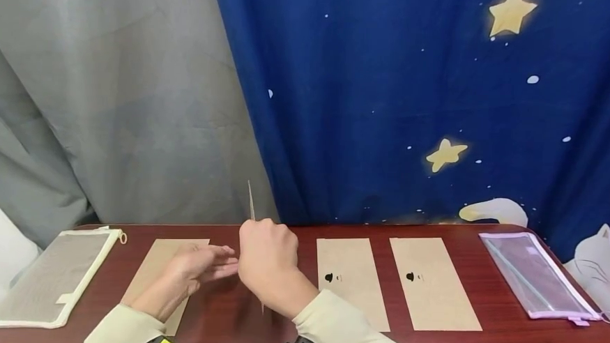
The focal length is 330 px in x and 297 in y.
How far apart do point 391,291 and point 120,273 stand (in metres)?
0.486

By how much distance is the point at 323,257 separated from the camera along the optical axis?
0.627m

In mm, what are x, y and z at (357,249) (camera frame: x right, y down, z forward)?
(105, 173, 644)

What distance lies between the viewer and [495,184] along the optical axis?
64.4cm

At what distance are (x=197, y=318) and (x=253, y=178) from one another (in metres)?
0.275

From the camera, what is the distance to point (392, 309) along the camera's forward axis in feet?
1.732

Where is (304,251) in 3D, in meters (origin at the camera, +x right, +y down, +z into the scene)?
(-0.001, 0.175, 0.641)

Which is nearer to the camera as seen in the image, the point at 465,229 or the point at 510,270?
the point at 510,270

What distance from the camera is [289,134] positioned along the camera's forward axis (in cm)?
54.8

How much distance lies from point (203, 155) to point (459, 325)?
1.739 feet

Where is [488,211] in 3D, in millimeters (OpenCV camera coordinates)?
(397, 97, 693)

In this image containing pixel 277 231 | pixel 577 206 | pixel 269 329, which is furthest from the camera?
pixel 577 206

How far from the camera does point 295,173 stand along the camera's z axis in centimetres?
60.1

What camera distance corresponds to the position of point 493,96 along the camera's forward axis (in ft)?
1.737

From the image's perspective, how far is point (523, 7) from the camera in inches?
17.86

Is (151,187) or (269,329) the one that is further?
(151,187)

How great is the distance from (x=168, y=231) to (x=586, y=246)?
0.788 meters

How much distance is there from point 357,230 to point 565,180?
0.407 meters

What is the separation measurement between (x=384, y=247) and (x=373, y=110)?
0.312 metres

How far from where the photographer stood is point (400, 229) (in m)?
0.697

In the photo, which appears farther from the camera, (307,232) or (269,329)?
(307,232)

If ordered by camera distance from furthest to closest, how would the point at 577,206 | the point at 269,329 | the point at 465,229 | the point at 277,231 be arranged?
the point at 465,229 → the point at 577,206 → the point at 269,329 → the point at 277,231

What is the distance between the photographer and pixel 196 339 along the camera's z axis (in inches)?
18.92
